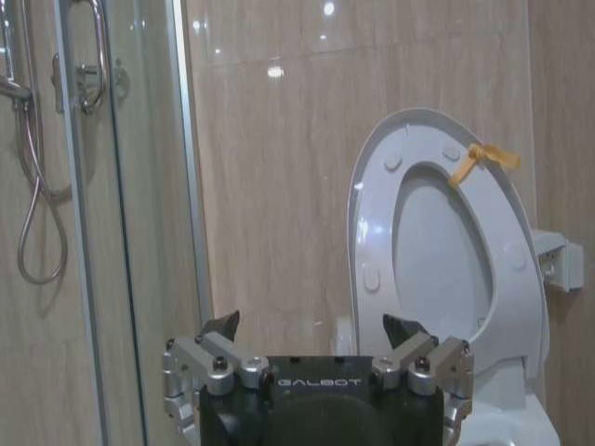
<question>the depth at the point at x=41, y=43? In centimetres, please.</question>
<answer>91.8 centimetres</answer>
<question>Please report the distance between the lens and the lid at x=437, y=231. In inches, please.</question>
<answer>26.9 inches</answer>
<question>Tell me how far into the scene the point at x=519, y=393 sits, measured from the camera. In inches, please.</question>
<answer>24.9 inches</answer>
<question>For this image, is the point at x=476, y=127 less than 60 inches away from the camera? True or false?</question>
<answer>true</answer>
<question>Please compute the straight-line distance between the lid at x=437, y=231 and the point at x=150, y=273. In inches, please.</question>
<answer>26.1 inches</answer>
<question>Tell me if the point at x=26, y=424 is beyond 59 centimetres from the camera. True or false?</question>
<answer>true</answer>
